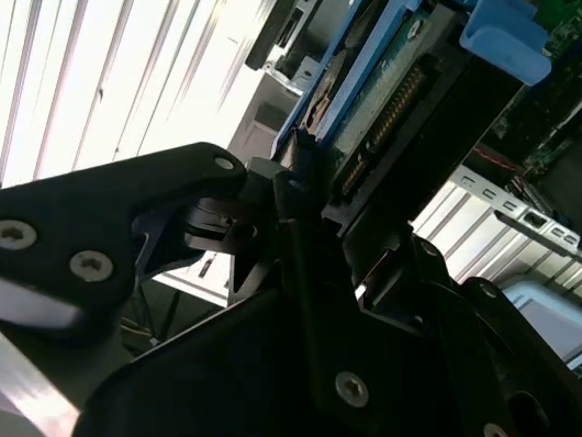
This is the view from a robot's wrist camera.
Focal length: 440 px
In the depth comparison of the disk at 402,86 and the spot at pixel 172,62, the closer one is the disk at 402,86.
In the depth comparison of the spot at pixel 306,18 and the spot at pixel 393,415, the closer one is the spot at pixel 393,415.
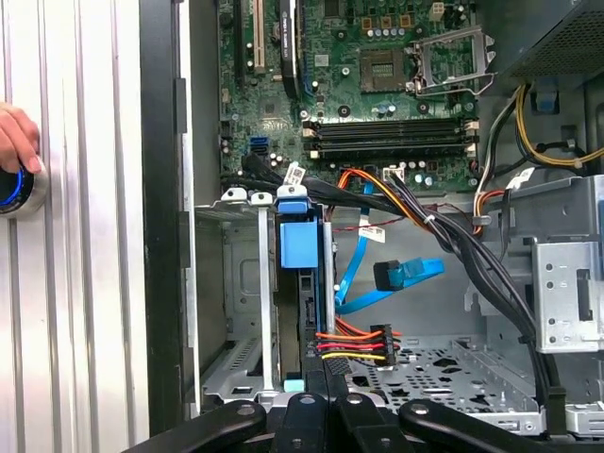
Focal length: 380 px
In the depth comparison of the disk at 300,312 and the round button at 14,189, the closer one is the disk.
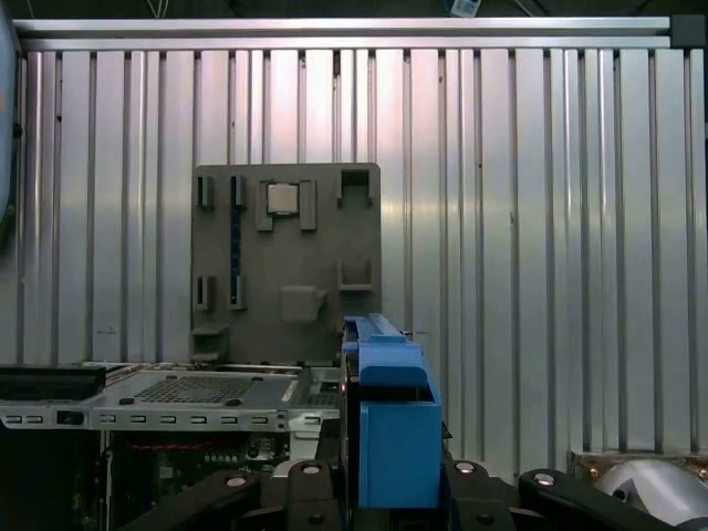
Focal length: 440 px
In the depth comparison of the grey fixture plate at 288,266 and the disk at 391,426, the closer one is the disk.
